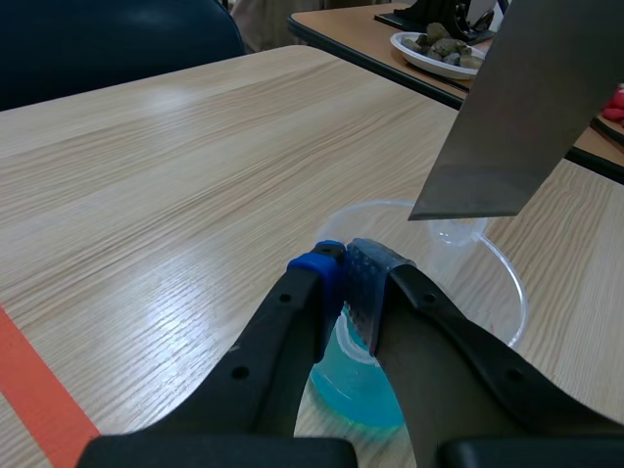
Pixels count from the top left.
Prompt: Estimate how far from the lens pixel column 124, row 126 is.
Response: 14.3in.

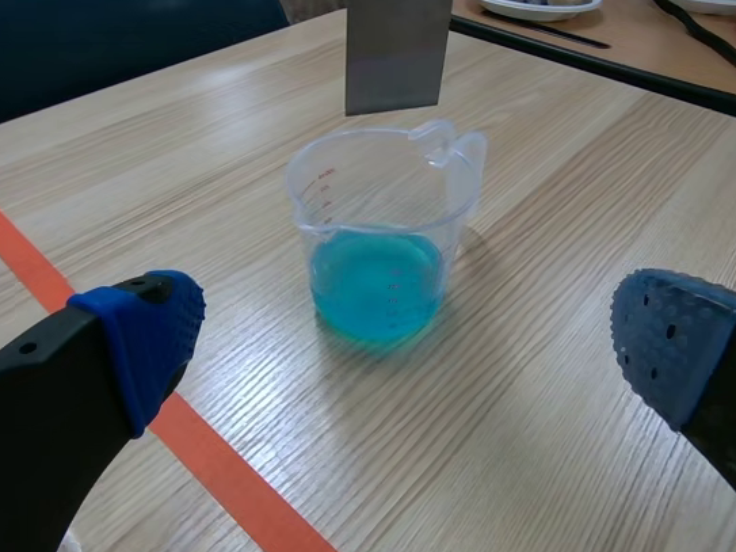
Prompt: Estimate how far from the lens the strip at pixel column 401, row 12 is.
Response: 7.7in.

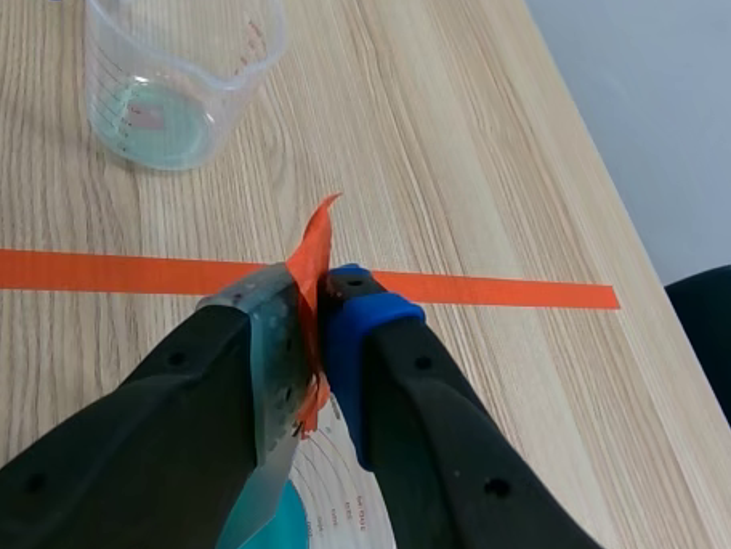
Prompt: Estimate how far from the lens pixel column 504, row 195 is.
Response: 18.5in.

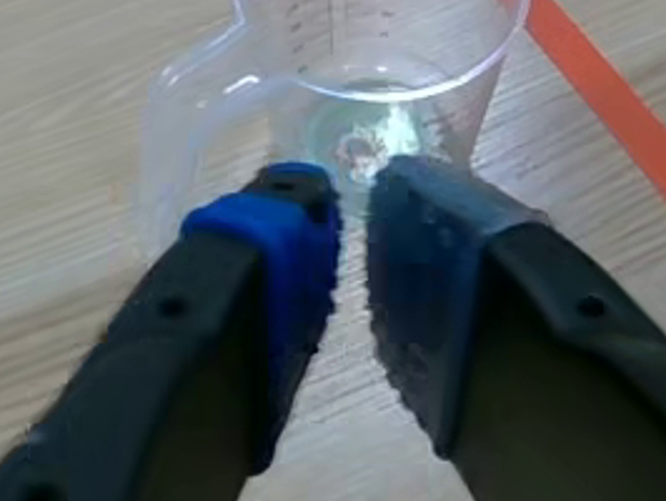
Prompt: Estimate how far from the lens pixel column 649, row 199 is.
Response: 14.5in.

